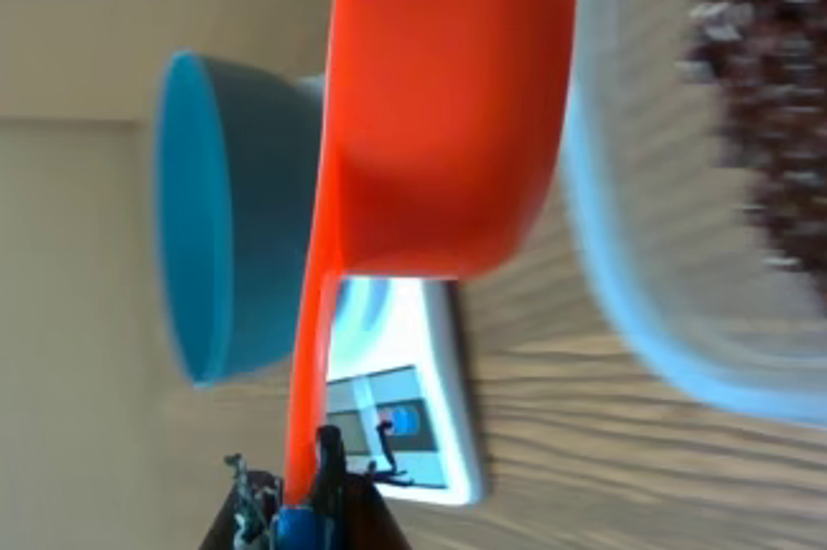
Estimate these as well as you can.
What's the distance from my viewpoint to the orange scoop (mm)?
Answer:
102 mm.
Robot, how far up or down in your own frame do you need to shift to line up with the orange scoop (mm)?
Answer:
51 mm up.
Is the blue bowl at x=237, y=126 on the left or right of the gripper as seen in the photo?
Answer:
Left.
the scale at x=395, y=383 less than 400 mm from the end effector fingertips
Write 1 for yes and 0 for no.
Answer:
1
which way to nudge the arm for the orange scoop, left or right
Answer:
Right.
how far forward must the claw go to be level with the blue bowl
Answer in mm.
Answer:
260 mm.
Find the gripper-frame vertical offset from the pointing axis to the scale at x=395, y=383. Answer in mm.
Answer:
160 mm down.
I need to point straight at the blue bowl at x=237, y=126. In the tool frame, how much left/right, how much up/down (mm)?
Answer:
40 mm left and 39 mm down.
